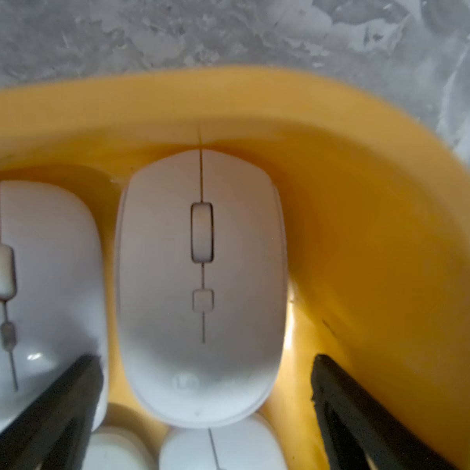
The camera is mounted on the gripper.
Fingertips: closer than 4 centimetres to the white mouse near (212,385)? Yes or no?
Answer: yes
